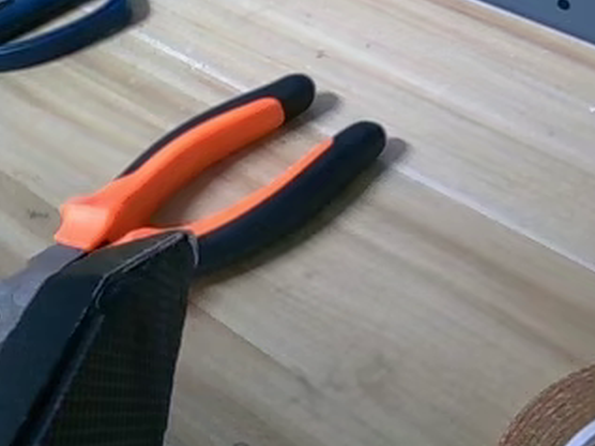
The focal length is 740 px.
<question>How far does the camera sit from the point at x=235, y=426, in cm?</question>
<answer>20.0 cm</answer>
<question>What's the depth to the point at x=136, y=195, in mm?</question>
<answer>233 mm</answer>
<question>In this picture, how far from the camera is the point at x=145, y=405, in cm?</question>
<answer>8.4 cm</answer>
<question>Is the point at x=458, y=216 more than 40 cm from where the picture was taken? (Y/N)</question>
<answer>N</answer>
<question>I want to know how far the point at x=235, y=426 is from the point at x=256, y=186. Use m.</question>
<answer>0.084 m</answer>
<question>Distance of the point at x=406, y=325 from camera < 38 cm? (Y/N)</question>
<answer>Y</answer>
